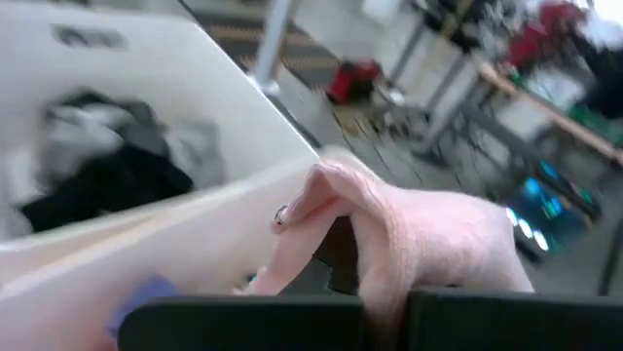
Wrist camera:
Question: From the camera, how far is the pink garment @ column 419, row 238? Answer in a sentence.
Answer: The depth of the pink garment @ column 419, row 238 is 7.4 cm.

Question: I need to know if point column 216, row 22 is closer than 750 cm to the camera.
Answer: yes

Question: Tell me whether point column 229, row 179 is closer to the camera than point column 122, row 219.
Answer: no

